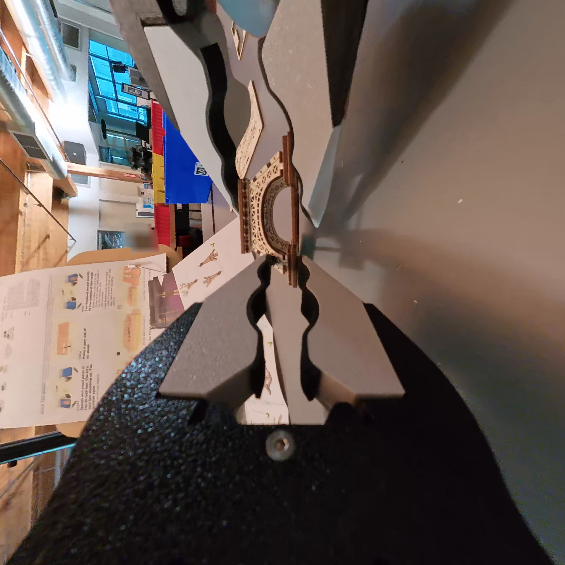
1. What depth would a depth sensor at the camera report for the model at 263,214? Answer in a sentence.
The depth of the model at 263,214 is 14.9 centimetres.
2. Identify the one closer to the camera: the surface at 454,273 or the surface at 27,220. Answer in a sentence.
When the surface at 454,273 and the surface at 27,220 are compared by distance to the camera, the closer is the surface at 454,273.
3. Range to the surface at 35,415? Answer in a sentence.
Looking through the camera, the surface at 35,415 is about 42.6 centimetres away.
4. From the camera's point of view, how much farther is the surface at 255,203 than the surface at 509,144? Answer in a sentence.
From the camera, the surface at 255,203 is more distant than the surface at 509,144 by 6.1 centimetres.
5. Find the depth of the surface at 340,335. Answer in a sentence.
In this image, the depth of the surface at 340,335 is roughly 8.2 centimetres.
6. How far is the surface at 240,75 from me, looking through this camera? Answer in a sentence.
The camera is separated from the surface at 240,75 by 36.3 centimetres.
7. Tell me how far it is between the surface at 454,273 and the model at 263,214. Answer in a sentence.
The estimated distance from the model at 263,214 to the surface at 454,273 is 10.6 centimetres.
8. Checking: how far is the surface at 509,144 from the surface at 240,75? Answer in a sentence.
The distance separating the surface at 509,144 and the surface at 240,75 is roughly 41.0 centimetres.
